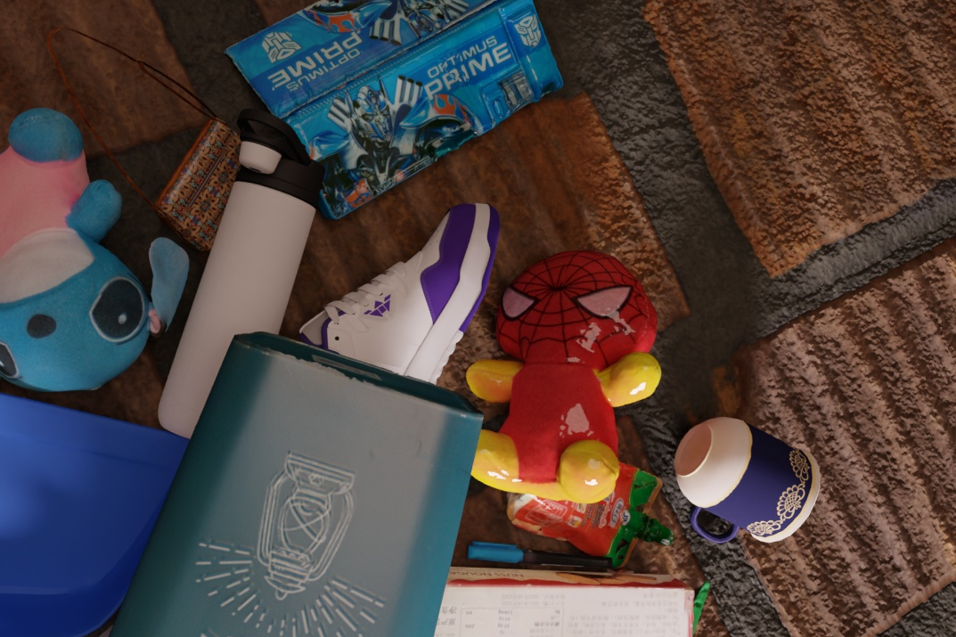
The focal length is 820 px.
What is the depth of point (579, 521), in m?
0.66
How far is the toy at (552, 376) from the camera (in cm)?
64.1
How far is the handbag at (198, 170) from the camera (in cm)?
58.6
